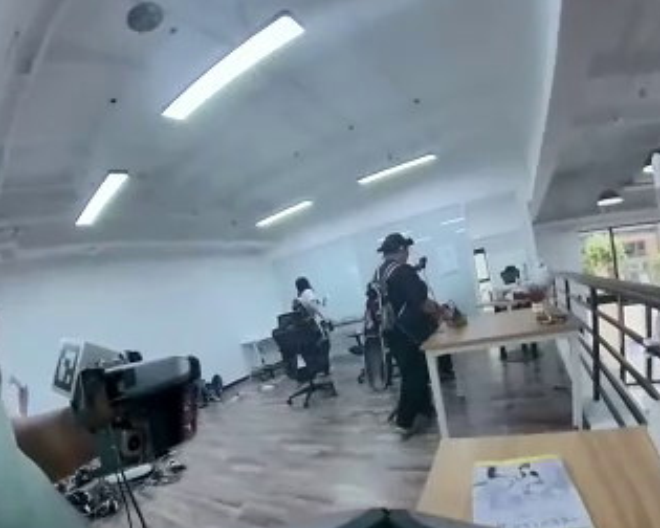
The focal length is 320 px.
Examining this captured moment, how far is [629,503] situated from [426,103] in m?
5.04

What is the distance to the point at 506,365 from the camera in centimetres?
321.0

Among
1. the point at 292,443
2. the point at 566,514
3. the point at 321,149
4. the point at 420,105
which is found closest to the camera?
the point at 566,514

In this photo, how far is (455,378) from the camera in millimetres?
3217

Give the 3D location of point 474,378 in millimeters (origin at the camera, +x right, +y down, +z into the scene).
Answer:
(1584, 1207, 3058)

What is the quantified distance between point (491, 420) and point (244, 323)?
17.888 ft

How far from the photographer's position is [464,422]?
211.9 cm

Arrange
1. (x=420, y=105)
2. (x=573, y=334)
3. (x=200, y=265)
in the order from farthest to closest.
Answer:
(x=200, y=265) > (x=420, y=105) > (x=573, y=334)

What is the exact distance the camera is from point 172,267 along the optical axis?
5.74 meters

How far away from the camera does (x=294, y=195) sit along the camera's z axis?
6521 mm

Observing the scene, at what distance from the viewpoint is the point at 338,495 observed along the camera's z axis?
1.58 meters

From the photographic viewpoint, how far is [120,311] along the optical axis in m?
4.72

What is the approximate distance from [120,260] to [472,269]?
581.5cm

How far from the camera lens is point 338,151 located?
5582mm

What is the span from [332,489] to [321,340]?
2.05 m

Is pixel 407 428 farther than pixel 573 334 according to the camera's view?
Yes

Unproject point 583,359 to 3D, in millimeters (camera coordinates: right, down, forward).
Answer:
(2216, 718, 2133)

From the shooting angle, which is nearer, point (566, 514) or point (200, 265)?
point (566, 514)

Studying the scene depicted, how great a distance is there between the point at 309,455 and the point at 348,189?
4.81 m

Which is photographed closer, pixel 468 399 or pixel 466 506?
pixel 466 506

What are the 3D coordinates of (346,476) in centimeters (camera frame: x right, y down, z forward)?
(6.8, 139.0, 177.5)

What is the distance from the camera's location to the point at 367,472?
1767 mm

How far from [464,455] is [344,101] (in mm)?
4474
